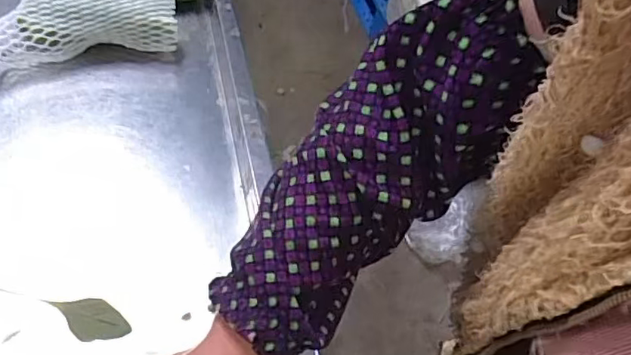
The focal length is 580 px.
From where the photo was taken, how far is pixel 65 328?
1.447 feet

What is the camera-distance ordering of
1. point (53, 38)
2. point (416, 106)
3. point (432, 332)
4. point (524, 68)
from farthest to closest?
point (432, 332) → point (53, 38) → point (416, 106) → point (524, 68)

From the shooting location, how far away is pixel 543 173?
0.293m

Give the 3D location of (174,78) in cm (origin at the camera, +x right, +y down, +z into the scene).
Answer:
(-17.0, -11.9, 67.4)

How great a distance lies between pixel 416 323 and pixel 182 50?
958 mm

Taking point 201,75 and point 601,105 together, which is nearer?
point 601,105

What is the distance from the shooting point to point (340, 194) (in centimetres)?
36.7

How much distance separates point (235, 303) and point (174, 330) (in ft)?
0.410

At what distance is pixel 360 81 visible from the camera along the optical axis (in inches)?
14.90

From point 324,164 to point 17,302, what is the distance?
0.285 meters

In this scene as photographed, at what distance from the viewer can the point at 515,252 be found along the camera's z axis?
0.303 metres

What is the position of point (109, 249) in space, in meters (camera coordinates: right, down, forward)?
(-0.186, 0.065, 0.500)

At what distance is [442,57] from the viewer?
330mm

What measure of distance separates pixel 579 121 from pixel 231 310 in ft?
0.718

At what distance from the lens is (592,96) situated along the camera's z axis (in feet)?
0.808

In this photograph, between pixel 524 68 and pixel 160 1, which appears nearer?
pixel 524 68

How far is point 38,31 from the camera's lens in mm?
621

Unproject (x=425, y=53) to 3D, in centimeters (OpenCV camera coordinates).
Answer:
(6.0, -7.0, 33.6)

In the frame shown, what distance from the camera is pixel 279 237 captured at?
14.56 inches

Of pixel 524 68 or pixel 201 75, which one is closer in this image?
pixel 524 68

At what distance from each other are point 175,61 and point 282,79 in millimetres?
1222

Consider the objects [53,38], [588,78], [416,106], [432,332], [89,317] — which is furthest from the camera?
[432,332]

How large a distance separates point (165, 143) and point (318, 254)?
11.48 inches
